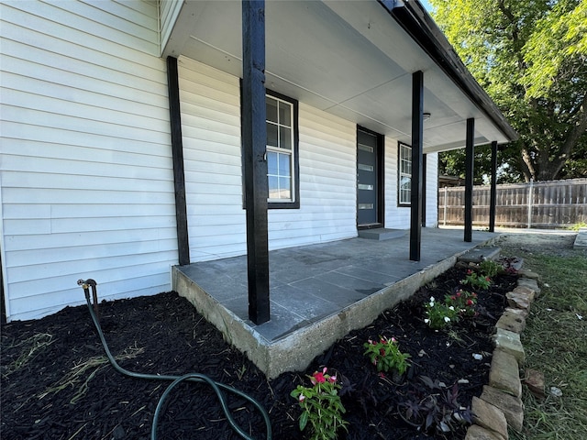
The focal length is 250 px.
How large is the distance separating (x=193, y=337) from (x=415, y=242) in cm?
250

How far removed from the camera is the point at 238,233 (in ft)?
10.6

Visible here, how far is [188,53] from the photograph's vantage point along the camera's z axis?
8.61ft

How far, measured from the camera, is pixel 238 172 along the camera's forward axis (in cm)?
316

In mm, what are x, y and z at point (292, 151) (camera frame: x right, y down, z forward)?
(-22, -1074, 3863)

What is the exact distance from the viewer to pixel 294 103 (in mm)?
3803

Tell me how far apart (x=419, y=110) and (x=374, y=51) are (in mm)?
831

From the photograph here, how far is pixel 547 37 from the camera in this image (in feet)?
27.7

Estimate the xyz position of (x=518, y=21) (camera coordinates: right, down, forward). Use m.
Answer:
(9.64, -8.50, 10.52)

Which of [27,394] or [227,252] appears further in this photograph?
[227,252]

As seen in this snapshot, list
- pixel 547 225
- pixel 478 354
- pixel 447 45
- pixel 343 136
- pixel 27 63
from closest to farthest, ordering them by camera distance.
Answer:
pixel 478 354 → pixel 27 63 → pixel 447 45 → pixel 343 136 → pixel 547 225

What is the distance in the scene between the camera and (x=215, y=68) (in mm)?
2910

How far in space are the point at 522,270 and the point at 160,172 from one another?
168 inches

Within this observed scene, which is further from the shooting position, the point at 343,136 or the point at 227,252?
the point at 343,136

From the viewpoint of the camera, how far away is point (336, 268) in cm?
265

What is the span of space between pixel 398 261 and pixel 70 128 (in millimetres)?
3475

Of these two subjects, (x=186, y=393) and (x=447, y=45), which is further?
(x=447, y=45)

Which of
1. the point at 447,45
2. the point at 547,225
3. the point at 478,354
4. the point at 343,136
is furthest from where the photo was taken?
the point at 547,225

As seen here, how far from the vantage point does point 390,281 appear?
6.93ft

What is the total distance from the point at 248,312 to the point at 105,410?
31.0 inches

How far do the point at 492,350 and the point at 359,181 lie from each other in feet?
13.6

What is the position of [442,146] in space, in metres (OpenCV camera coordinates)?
(3.88, -1.92, 6.40)

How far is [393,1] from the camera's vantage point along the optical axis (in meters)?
1.96
